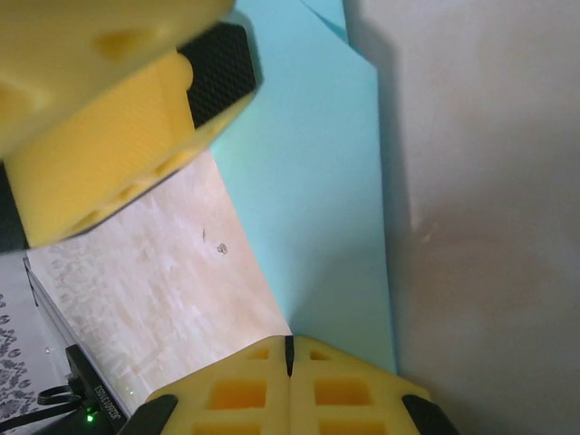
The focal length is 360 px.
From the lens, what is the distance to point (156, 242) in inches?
5.77

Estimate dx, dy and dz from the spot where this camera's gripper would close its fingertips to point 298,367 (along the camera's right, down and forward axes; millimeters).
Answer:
(1, -5, -21)

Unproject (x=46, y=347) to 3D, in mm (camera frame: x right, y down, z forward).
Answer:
(-378, 196, 548)

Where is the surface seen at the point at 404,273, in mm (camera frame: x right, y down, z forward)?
(22, 10, 67)

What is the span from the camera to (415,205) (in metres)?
0.062

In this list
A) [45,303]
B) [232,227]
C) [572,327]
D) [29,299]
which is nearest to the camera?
[572,327]

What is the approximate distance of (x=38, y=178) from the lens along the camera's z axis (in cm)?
7.3

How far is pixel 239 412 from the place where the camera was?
58 mm

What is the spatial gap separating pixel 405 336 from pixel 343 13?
61mm

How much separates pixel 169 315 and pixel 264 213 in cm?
9.2

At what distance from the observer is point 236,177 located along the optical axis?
9.5 cm

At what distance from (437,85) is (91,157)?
6.6cm

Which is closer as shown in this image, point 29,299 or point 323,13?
point 323,13

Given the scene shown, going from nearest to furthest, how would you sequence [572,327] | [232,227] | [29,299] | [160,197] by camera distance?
[572,327]
[232,227]
[160,197]
[29,299]

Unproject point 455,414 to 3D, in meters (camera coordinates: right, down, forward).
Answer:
(0.031, 0.037, 0.067)

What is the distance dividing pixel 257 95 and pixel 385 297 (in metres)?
0.052

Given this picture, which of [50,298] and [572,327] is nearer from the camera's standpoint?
[572,327]

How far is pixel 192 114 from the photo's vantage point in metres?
0.073

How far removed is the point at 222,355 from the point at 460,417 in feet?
0.281

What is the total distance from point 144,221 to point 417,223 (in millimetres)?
120

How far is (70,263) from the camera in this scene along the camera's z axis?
28.0cm

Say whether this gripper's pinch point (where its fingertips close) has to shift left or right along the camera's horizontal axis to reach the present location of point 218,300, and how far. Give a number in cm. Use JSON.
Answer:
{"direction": "left", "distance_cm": 2.5}

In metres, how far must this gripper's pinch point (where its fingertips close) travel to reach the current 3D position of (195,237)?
0.052

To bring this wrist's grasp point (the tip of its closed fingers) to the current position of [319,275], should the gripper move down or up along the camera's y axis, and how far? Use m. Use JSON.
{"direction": "up", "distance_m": 0.023}

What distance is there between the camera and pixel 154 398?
0.205ft

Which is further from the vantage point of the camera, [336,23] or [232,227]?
[232,227]

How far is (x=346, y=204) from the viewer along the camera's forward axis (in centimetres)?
7.2
